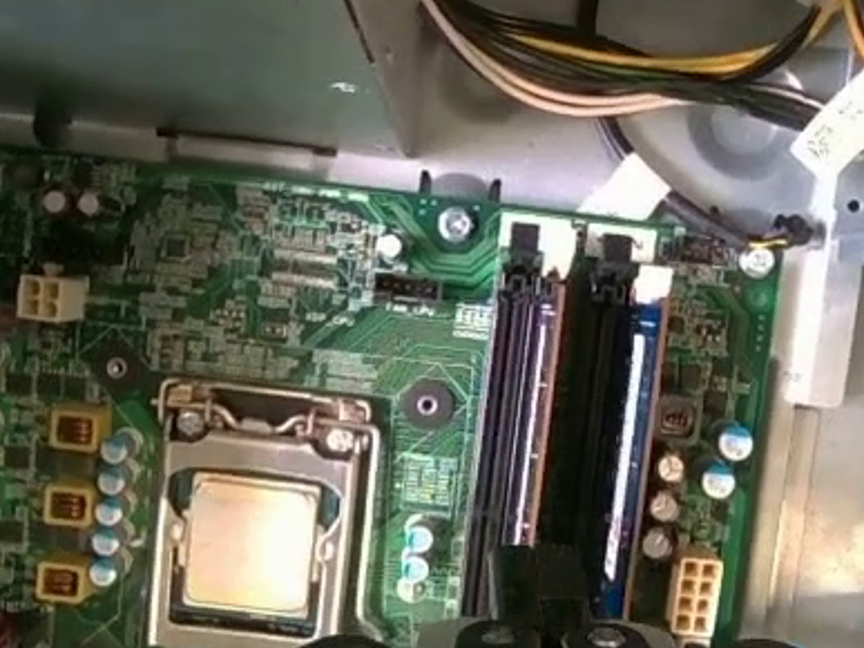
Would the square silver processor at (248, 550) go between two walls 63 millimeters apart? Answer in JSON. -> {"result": true}
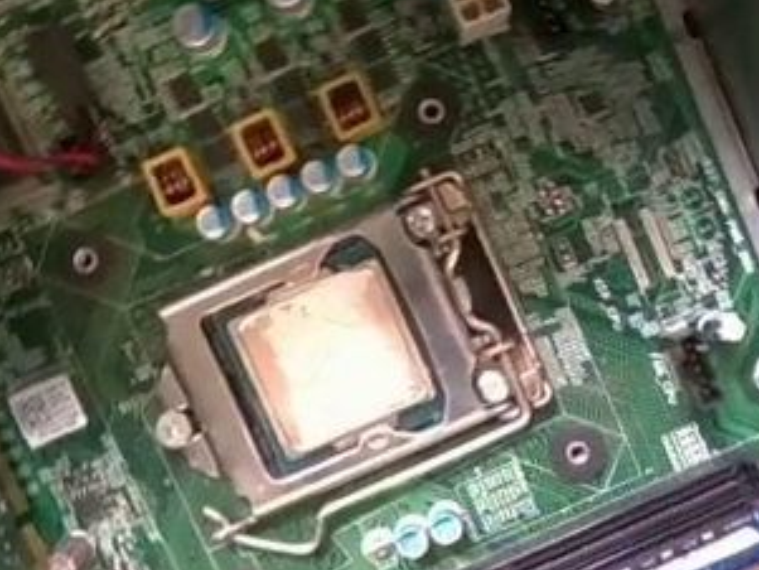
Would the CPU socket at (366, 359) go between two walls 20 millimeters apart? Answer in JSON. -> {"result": false}
